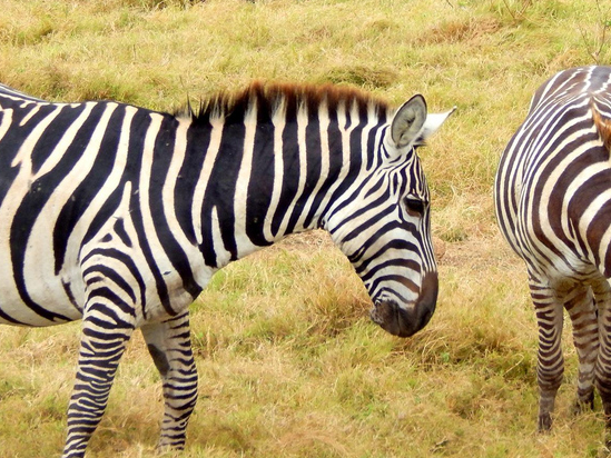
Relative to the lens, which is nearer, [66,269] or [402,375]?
[66,269]

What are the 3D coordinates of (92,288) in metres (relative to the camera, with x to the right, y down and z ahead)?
(-0.90, 0.25, 8.68)

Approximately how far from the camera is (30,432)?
35.0 ft

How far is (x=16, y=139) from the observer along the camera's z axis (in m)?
9.18

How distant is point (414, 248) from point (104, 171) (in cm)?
138

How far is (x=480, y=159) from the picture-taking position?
16.3 m

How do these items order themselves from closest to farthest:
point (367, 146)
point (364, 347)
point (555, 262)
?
point (367, 146) → point (555, 262) → point (364, 347)

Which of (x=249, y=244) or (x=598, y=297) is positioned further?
(x=598, y=297)

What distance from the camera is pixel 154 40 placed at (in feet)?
69.4

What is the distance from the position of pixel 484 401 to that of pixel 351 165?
3.26 m

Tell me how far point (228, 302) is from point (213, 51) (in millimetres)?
7355

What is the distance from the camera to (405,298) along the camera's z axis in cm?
879

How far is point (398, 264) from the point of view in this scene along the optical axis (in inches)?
346

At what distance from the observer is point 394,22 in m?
21.5

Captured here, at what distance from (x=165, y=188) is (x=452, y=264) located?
6043 millimetres

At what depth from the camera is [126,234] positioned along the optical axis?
28.4ft

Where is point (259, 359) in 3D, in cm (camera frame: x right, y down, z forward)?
(-27, 79, 1239)

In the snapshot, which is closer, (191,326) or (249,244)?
(249,244)

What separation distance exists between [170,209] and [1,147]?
90 cm

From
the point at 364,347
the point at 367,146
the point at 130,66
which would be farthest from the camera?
the point at 130,66

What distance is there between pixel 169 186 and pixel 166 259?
342mm

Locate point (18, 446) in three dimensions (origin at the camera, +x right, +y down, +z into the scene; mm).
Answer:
(-1438, 1090, 10287)

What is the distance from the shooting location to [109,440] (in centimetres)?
1061
